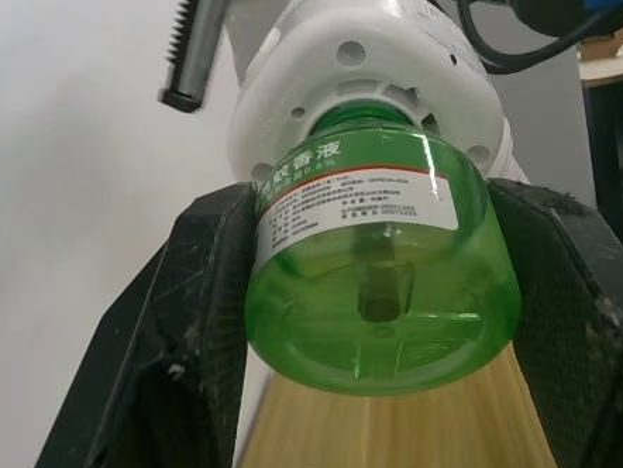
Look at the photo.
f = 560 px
(1) Whats the length of the green liquid bottle
Solution: 50 millimetres
(2) 70 millimetres wide hole, the green liquid bottle pass or not
(yes/no)
Solution: Yes
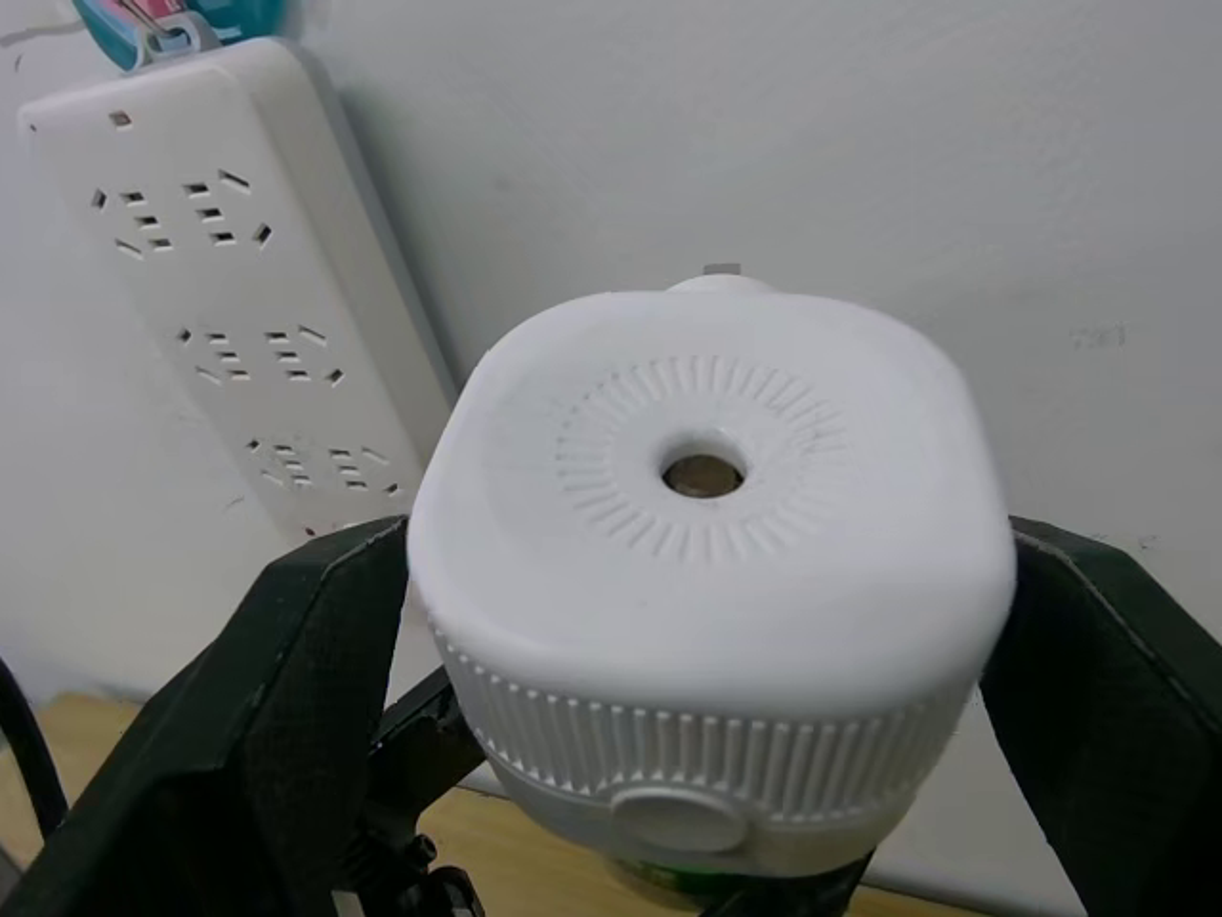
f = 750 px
(3) 100 millimetres wide hole, the mosquito repellent heater pass or not
(yes/no)
Solution: Yes
